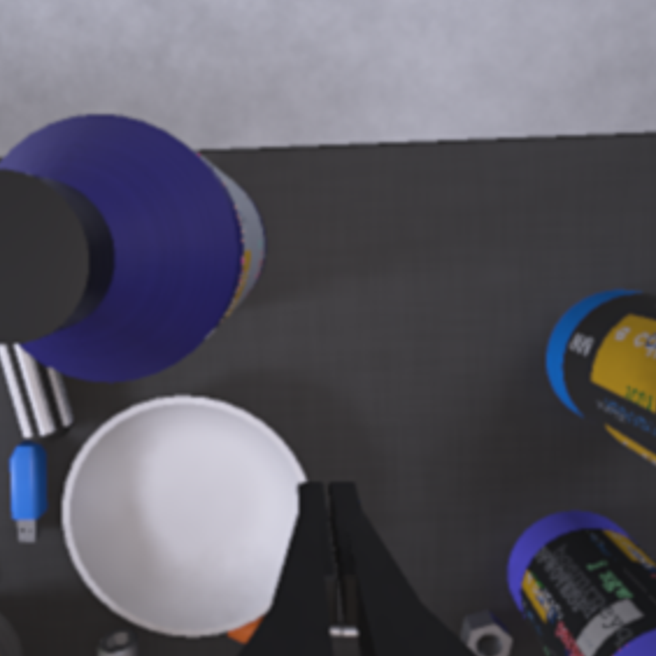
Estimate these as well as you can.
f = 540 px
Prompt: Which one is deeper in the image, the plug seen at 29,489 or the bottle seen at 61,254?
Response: The plug.

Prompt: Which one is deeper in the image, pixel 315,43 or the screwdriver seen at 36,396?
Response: Pixel 315,43.

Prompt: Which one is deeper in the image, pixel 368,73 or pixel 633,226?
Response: Pixel 368,73.

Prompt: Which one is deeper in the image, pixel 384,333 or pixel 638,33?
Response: Pixel 638,33.

